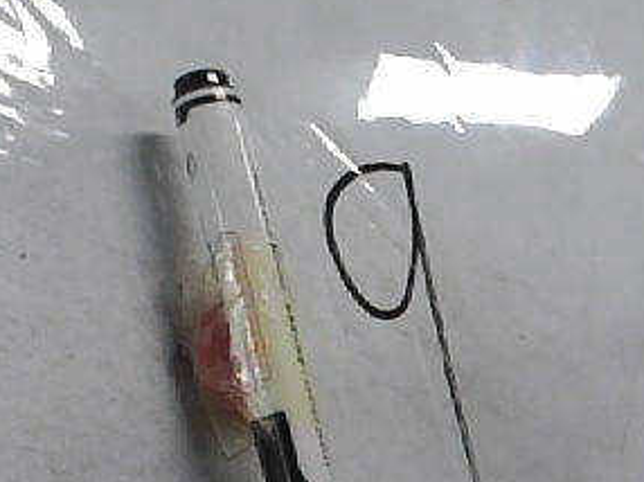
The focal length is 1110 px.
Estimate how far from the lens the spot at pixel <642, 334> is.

15.3in

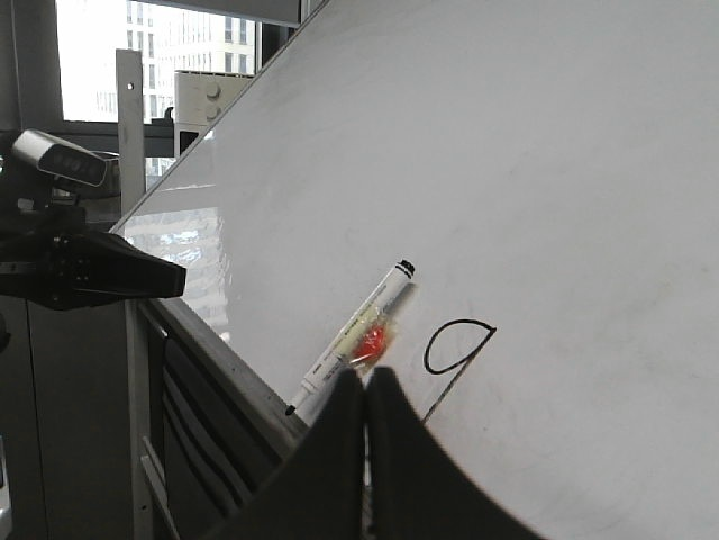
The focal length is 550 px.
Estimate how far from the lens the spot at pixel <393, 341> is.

15.6in

